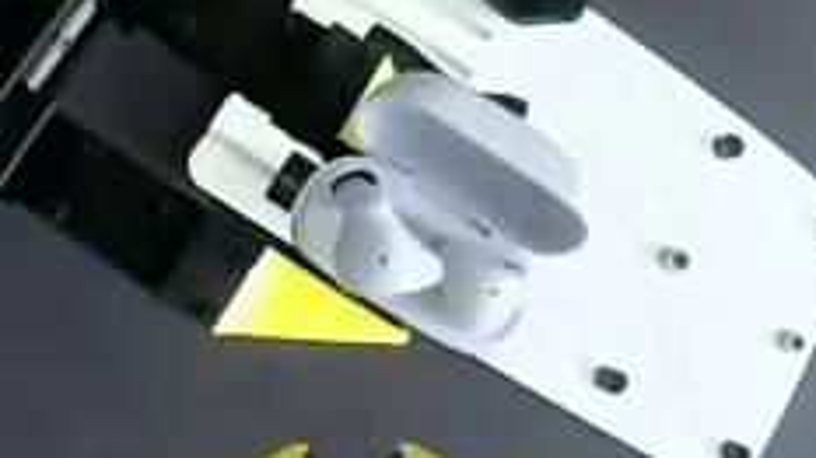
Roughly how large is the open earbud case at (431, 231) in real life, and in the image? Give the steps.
True size ≈ 4.2 cm
Edge pixels: (379, 305), (513, 117)
Size in pixels = sqrt((513 - 379)^2 + (305 - 117)^2) = 231 px
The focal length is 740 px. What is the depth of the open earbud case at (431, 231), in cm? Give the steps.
Depth = focal length * true size / size in pixels = 740 * 4.2 / 231 = 13.5 cm
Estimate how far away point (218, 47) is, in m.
0.146
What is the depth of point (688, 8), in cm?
33.1
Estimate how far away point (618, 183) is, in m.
0.312
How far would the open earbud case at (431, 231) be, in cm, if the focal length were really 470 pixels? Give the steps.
Depth = focal length * true size / size in pixels = 470 * 4.2 / 231 = 8.5 cm
